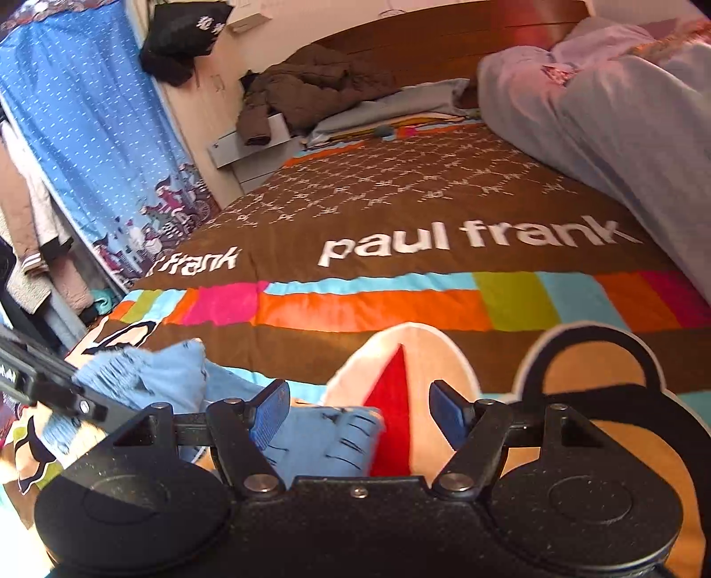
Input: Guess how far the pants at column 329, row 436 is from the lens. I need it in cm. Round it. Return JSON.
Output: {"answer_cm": 20}
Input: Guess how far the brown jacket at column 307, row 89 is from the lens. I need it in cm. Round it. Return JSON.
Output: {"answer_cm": 118}
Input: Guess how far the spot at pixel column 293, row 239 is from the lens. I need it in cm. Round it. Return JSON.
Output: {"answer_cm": 53}
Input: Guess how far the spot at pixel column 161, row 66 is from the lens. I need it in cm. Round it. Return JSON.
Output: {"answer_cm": 92}
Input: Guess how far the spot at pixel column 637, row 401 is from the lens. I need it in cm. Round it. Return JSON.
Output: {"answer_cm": 16}
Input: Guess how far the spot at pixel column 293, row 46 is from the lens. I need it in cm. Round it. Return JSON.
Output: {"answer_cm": 139}
